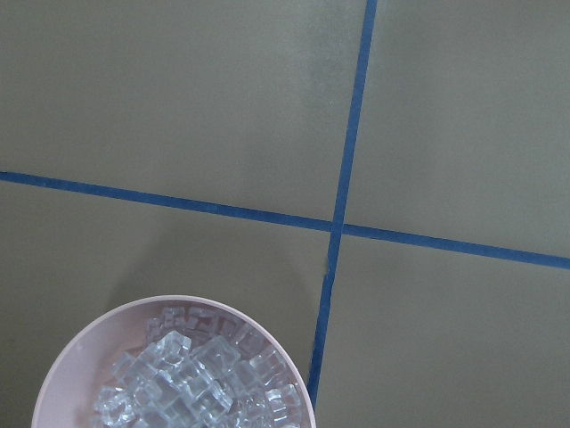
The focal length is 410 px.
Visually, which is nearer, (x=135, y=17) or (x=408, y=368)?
(x=408, y=368)

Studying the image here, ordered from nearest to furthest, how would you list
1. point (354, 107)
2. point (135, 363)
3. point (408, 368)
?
1. point (135, 363)
2. point (408, 368)
3. point (354, 107)

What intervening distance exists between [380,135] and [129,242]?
0.859ft

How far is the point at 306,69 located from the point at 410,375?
0.303 meters

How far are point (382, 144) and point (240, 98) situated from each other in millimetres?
145

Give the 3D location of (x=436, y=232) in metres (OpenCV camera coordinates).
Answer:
(0.140, 0.018, 0.383)

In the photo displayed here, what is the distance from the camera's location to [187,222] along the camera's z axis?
1.297 ft

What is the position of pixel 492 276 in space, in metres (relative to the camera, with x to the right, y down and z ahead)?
(0.189, 0.059, 0.378)

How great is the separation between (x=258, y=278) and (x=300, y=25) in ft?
0.825

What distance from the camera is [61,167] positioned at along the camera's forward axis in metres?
0.407

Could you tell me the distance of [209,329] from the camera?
0.336 meters

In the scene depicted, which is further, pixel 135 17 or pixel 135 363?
pixel 135 17

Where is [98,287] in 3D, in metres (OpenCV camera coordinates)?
(-0.179, 0.072, 0.393)

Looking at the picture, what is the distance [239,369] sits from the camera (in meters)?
0.324

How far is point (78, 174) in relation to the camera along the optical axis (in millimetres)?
405

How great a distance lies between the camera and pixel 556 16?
1.298 ft

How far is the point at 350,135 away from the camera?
0.396m

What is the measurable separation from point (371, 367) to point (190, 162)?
10.12 inches

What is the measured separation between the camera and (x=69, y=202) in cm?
40.3

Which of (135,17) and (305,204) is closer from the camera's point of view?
(305,204)

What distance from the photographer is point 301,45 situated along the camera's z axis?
15.99 inches

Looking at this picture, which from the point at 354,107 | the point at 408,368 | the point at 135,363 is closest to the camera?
the point at 135,363

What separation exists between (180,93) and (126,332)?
229 mm
